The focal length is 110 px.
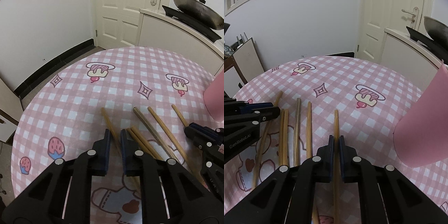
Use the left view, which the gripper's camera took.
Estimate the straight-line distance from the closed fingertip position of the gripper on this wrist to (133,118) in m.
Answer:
0.031

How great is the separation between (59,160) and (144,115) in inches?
4.56

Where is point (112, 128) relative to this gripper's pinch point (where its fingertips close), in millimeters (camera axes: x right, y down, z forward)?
(-4, -8, 0)

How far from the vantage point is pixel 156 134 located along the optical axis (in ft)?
0.413

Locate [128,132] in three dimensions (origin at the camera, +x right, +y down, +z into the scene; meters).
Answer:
(0.020, 0.026, 0.131)

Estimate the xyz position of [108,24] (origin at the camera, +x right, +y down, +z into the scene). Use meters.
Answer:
(-0.049, -1.049, 0.963)

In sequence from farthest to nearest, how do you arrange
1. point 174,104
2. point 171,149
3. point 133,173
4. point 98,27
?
point 98,27 > point 174,104 > point 171,149 > point 133,173

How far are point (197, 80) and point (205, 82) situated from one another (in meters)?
0.029

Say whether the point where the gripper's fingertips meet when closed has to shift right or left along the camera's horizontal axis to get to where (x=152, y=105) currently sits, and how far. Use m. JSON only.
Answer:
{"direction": "right", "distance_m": 0.053}

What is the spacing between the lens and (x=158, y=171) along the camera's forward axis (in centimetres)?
6.5

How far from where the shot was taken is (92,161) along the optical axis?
2.92 inches

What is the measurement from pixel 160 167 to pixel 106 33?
1490mm

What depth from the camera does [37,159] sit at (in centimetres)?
10.9

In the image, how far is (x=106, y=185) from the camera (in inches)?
3.97

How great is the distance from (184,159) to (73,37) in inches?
62.55

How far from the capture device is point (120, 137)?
11.6 centimetres

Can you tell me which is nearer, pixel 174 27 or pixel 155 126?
pixel 155 126

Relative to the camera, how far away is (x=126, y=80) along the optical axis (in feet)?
0.550

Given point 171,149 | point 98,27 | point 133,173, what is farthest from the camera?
point 98,27

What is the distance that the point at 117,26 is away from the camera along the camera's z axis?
0.914m

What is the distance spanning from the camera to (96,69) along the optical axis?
180 mm

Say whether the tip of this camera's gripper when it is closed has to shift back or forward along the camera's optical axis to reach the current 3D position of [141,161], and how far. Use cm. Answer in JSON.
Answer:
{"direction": "back", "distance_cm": 6.2}

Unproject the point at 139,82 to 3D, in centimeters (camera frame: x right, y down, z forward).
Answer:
(4.6, -4.9, 16.6)

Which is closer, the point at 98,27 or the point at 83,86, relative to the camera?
the point at 83,86

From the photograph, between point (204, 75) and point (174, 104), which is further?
point (204, 75)

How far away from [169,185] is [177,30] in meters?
0.454

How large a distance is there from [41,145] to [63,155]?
0.125 ft
